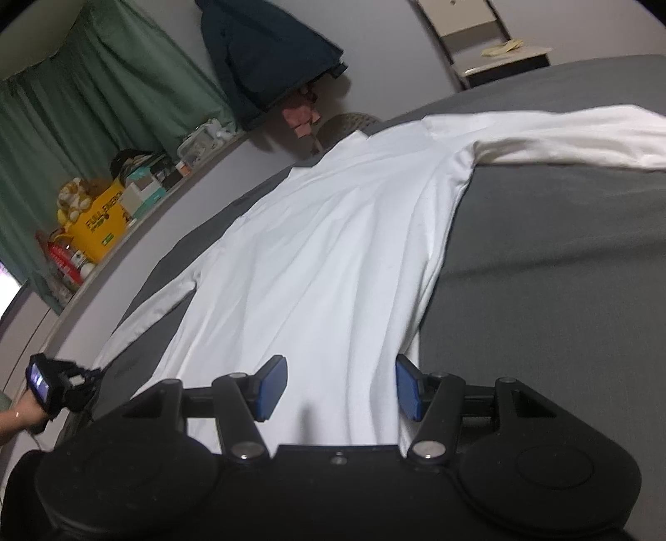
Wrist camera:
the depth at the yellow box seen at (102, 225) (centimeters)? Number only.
96.1
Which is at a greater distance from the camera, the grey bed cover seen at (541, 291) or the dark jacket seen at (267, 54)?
dark jacket
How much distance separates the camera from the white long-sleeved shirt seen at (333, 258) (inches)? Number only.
10.6
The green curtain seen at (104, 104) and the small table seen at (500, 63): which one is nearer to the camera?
small table
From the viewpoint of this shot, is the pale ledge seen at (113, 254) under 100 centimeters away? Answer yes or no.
yes
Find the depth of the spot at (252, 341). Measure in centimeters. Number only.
25.7
